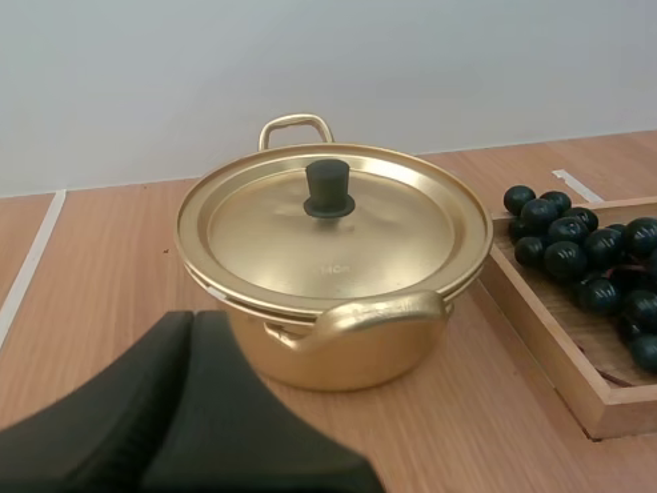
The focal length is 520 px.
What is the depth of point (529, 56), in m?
0.46
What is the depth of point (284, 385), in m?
0.28
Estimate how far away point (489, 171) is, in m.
0.47
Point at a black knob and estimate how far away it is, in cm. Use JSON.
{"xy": [328, 188], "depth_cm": 27.1}
